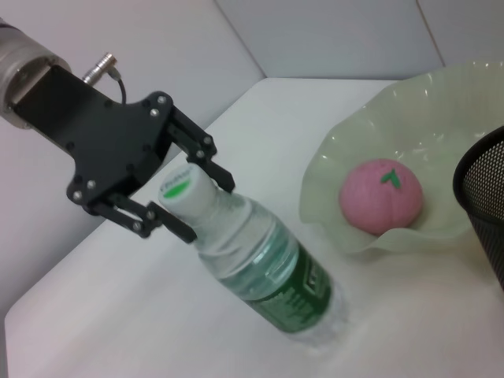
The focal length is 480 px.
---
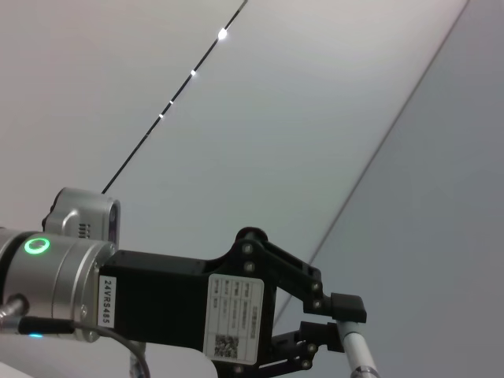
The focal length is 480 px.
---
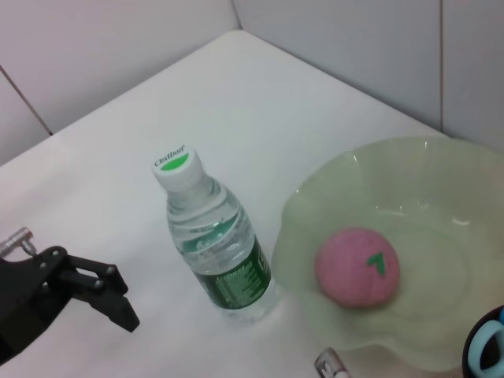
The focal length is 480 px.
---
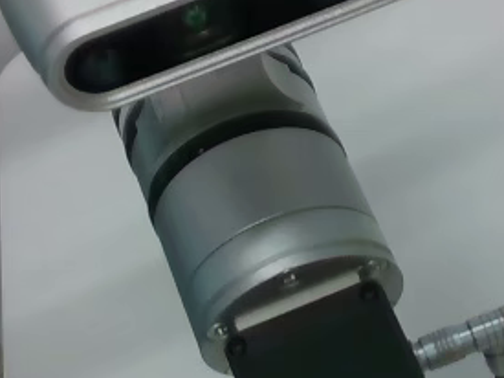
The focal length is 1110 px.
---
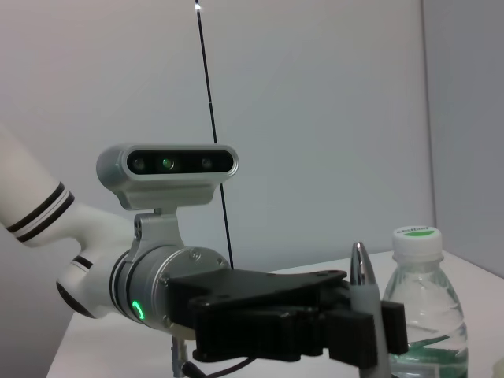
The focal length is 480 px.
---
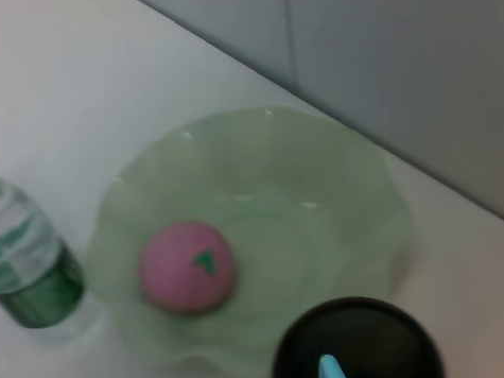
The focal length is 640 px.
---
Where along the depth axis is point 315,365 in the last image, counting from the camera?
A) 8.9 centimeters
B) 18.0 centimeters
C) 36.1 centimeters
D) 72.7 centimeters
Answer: C
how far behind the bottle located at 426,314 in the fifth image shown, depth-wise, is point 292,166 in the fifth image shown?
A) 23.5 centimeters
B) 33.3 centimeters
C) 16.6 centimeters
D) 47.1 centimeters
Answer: D
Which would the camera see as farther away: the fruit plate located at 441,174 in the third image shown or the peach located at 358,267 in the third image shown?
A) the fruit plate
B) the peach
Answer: A
